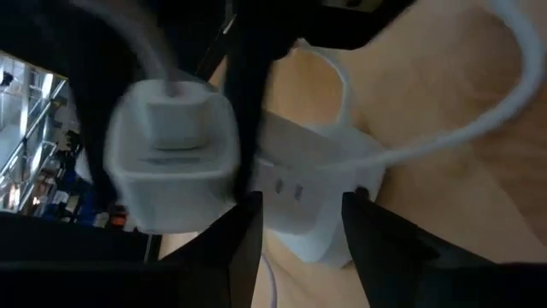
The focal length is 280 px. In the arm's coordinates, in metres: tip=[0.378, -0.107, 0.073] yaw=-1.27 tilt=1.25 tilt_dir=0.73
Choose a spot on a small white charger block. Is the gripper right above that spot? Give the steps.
Small white charger block: at (172, 183)
Spot straight below the gripper: (301, 205)
Gap right in the picture ≈ 0.002 m
Gap up in the picture ≈ -0.012 m (as if seen from straight overhead; perspective puts the point's pixel above the landing spot)
Picture right, in the arm's axes = (cos(yaw), sin(yaw)) = (cos(-1.27), sin(-1.27)) = (0.296, -0.955)
Picture up, in the arm's axes = (-sin(yaw), cos(yaw)) = (0.955, 0.296)
Move = gap right × picture right + gap up × picture up = 0.002 × (0.296, -0.955) + (-0.012) × (0.955, 0.296) = (-0.011, -0.005) m
Goal = tip + move = (0.378, -0.107) + (-0.011, -0.005) = (0.367, -0.112) m
Distance to move = √((-0.011)² + (-0.005)²) = 0.012 m
Lined up (within 0.02 m)? 0.012 < 0.02, so yes
